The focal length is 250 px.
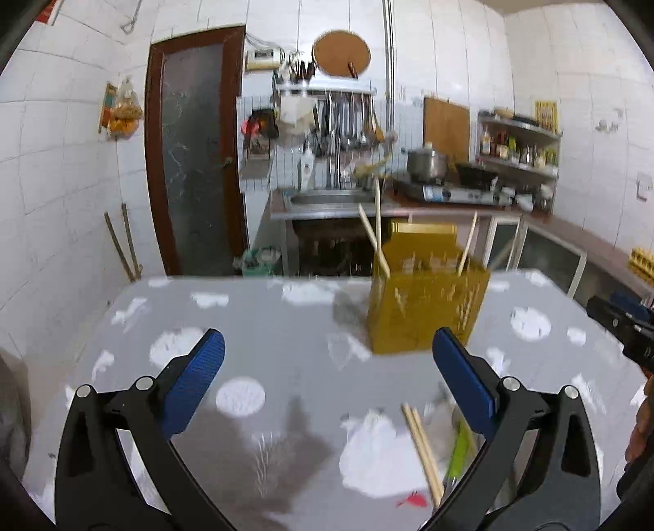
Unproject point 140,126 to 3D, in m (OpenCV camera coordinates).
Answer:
(-1.174, -0.841, 1.097)

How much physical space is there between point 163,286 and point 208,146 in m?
1.178

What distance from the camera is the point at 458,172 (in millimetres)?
1418

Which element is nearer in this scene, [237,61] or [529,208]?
[237,61]

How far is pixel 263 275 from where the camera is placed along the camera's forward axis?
1278 millimetres

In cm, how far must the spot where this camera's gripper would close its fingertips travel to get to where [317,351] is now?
22.6

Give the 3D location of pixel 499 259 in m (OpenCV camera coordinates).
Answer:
(1.121, -0.001, 1.372)

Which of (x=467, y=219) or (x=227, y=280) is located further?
(x=467, y=219)

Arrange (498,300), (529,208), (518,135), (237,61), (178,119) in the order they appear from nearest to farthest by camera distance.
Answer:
(498,300)
(237,61)
(178,119)
(529,208)
(518,135)

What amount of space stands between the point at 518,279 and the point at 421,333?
398 millimetres

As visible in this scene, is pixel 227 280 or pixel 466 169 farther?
pixel 466 169

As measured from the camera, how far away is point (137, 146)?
1.146m

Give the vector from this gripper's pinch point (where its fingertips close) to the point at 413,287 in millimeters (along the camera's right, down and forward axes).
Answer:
(102, -3, 154)

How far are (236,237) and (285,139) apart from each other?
689mm

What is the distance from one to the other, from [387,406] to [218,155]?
1.523m

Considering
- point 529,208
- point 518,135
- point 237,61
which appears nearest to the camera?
point 237,61

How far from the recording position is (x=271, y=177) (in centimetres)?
144.5

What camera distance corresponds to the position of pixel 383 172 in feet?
5.017

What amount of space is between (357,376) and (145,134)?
1727 millimetres

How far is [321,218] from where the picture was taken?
3.548 ft

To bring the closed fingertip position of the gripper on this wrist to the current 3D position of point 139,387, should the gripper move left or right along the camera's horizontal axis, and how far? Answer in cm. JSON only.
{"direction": "left", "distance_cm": 6.1}

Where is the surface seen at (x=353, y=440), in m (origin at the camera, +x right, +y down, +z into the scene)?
(0.027, 0.189, 0.214)

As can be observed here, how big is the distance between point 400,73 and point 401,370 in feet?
5.732

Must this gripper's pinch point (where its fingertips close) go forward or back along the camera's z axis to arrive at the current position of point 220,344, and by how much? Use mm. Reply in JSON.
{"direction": "back", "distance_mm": 29}

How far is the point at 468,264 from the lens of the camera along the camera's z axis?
1.085 feet

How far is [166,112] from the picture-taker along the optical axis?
112.5 centimetres

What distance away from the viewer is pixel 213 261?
1614mm
